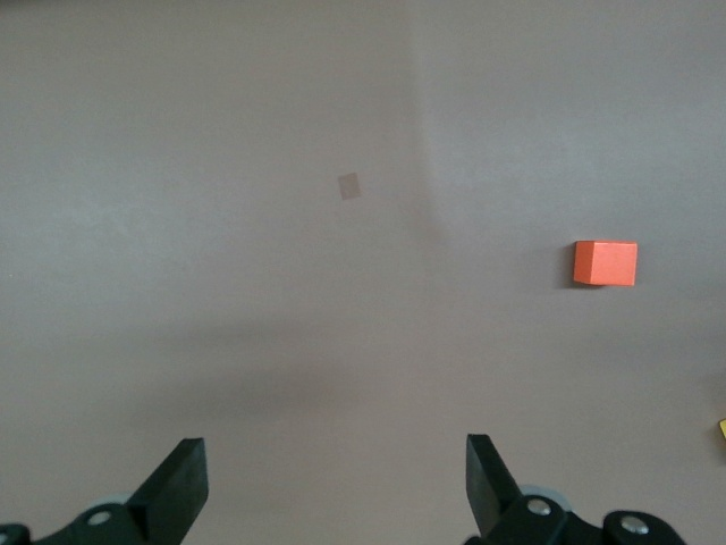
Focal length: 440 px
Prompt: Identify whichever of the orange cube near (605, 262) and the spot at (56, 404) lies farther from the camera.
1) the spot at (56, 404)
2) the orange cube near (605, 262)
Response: 1)

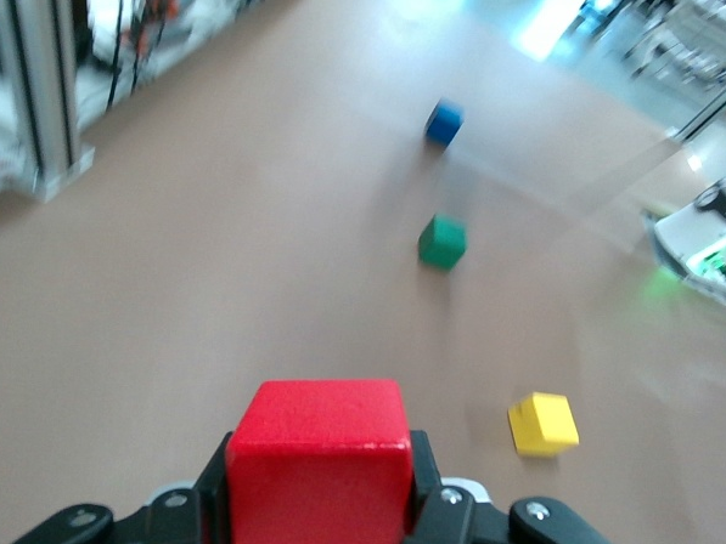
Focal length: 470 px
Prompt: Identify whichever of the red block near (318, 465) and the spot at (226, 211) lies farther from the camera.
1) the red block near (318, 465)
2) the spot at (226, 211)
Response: 2)

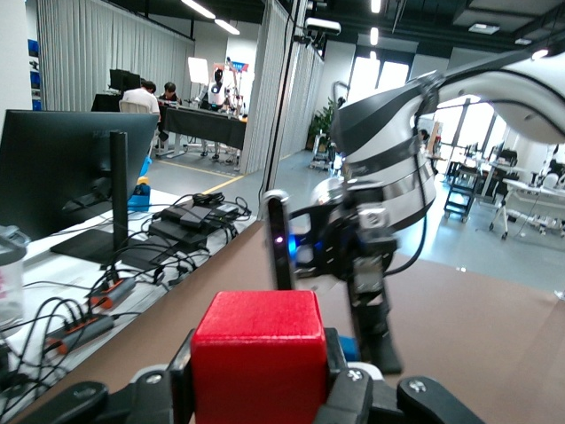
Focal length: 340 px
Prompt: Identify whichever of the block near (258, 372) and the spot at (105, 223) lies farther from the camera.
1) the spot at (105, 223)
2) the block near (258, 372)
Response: 1)

